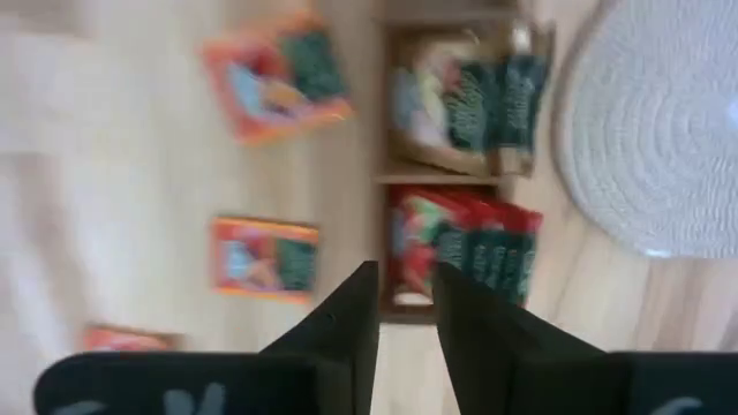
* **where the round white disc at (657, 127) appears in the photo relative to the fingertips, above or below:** above
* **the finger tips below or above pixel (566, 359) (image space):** above
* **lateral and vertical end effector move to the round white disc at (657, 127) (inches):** right by 6.3; up by 1.0
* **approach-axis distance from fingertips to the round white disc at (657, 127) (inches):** 5.0
